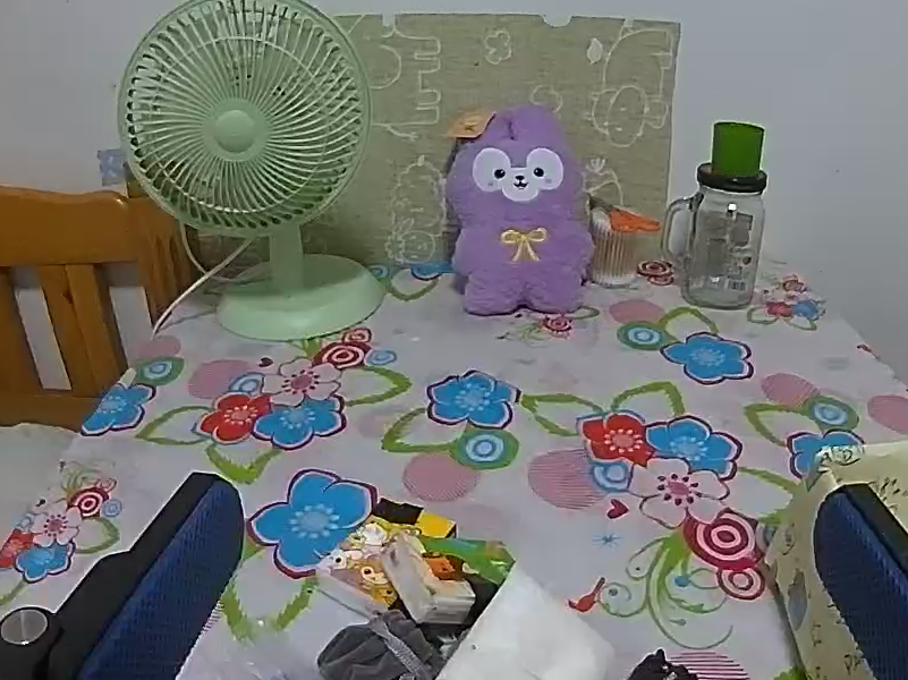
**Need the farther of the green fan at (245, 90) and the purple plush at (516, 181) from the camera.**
the purple plush

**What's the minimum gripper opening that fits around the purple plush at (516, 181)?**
about 12.1 centimeters

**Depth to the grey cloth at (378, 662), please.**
about 28.5 centimeters

